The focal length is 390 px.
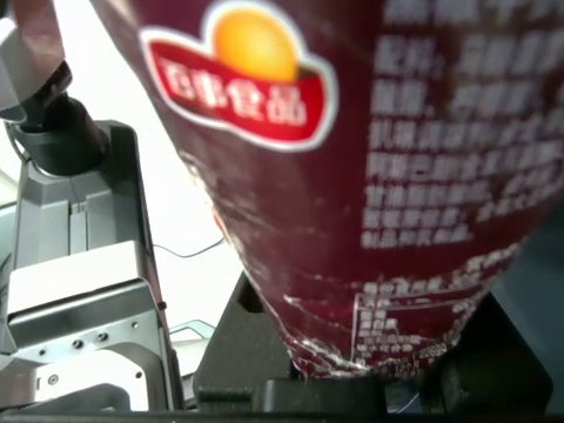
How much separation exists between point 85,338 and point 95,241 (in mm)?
107

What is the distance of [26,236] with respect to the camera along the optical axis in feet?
1.548

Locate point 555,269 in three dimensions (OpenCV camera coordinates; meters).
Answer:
(0.171, 0.037, 0.225)

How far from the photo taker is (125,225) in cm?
47.7

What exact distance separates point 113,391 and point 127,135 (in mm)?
327

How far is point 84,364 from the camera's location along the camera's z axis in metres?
0.398

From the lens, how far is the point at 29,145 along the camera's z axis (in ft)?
1.537

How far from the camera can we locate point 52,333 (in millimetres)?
427

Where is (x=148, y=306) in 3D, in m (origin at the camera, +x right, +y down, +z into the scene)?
(-0.147, 0.106, 0.443)

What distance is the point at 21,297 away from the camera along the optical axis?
0.426m

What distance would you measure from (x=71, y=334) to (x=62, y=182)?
189 mm

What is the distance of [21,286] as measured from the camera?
1.423 ft

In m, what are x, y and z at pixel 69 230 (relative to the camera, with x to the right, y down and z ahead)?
(-0.248, 0.023, 0.475)

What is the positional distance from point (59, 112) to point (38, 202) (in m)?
0.119

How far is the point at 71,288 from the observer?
0.429 meters

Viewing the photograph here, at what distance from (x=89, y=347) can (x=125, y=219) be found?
0.481 feet

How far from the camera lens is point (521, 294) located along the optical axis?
22.1 centimetres

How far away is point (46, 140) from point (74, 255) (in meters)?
0.136
